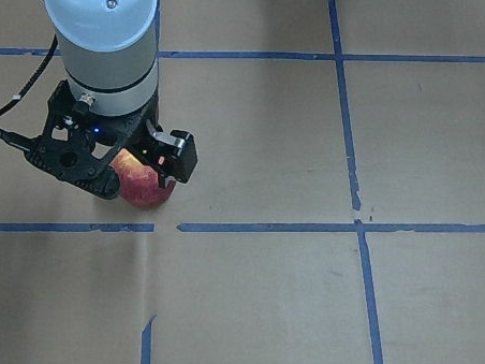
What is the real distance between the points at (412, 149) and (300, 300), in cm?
23.9
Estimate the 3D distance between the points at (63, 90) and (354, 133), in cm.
38.6
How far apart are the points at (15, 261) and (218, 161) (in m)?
0.258
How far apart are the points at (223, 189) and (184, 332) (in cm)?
17.1
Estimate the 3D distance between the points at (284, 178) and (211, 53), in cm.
20.1
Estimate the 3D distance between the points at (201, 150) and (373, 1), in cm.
33.5
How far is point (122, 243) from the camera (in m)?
0.840
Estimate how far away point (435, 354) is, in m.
0.796
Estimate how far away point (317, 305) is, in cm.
81.8
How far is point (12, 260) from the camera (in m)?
0.828
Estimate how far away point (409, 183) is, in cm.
89.4
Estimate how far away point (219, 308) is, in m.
0.810
